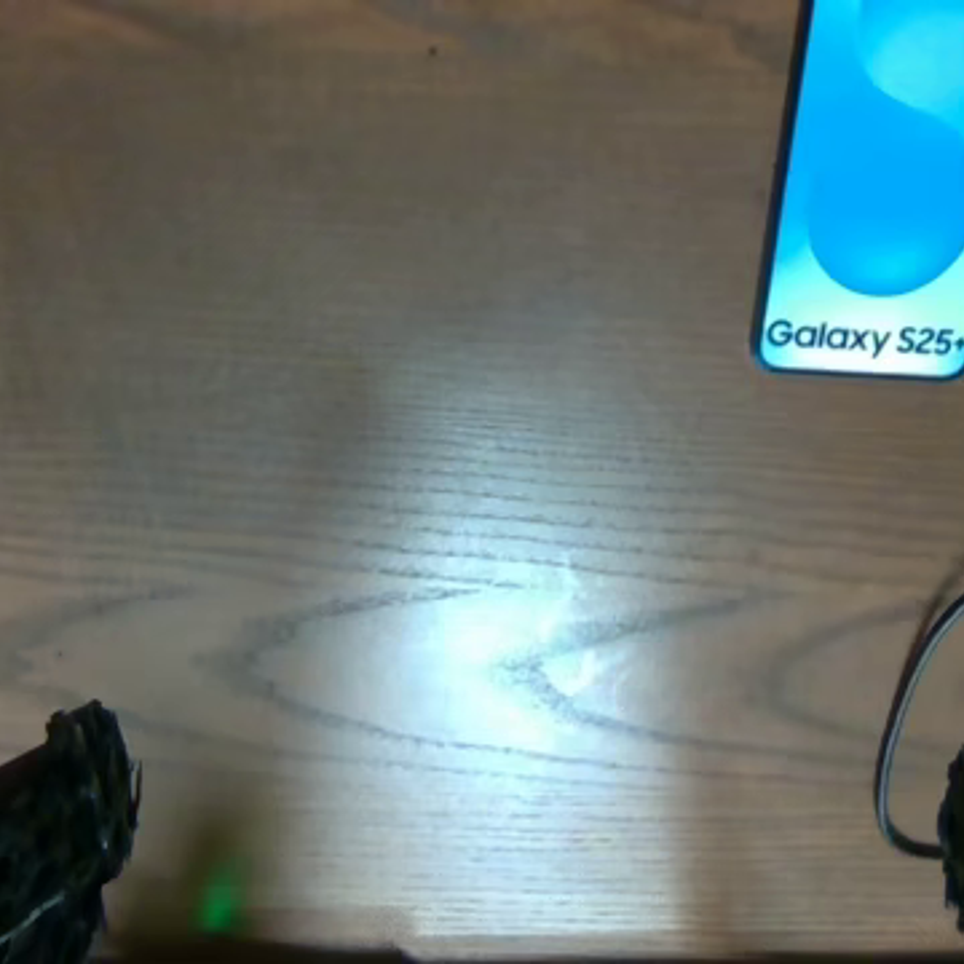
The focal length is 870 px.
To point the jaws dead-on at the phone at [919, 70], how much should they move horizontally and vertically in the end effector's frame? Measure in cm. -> Go 11.4 cm right and 6.9 cm up.
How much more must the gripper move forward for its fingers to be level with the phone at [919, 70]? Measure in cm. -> Approximately 21.3 cm.
